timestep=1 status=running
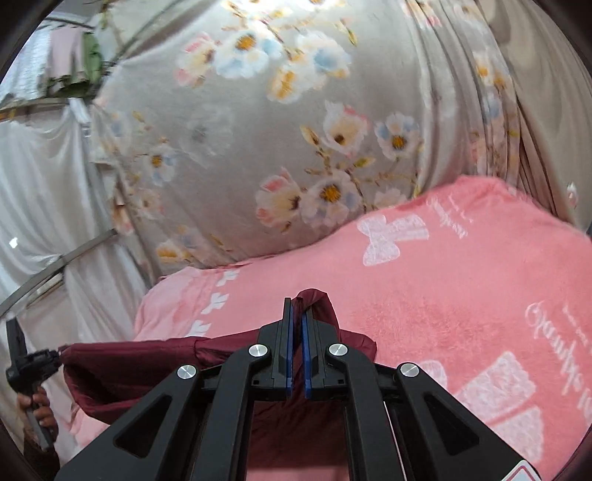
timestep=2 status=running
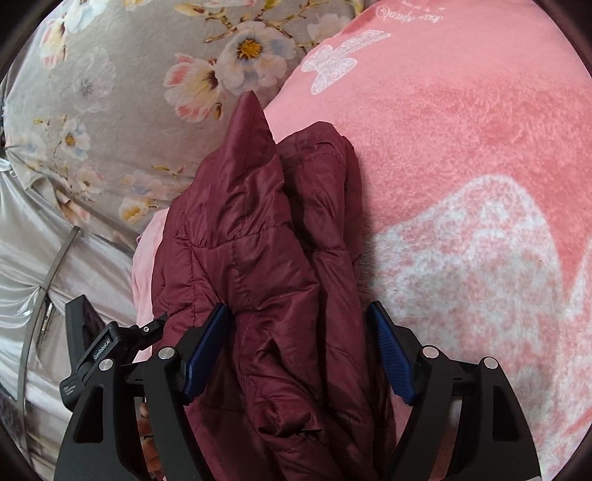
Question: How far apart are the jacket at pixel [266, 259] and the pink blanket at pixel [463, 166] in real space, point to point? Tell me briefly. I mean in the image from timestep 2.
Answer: My estimate is 12.4 centimetres.

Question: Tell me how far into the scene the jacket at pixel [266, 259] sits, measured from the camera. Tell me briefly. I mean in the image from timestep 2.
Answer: About 10.6 centimetres.

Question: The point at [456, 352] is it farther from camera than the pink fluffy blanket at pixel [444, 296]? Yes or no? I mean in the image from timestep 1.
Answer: No

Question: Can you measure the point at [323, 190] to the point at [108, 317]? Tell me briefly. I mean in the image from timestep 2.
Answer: Around 92.7 centimetres.

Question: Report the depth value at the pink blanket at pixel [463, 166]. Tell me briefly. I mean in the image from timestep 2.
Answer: About 10.3 centimetres from the camera.

